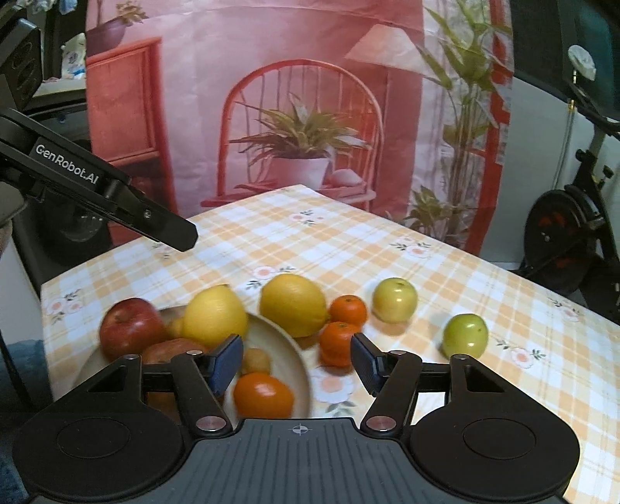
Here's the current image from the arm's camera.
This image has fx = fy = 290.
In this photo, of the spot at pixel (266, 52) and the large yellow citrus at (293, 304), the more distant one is the spot at pixel (266, 52).
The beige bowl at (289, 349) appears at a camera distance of 22.4 centimeters.
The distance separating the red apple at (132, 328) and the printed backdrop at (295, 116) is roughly 59.7 centimeters.
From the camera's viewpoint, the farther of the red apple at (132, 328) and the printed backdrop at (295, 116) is the printed backdrop.
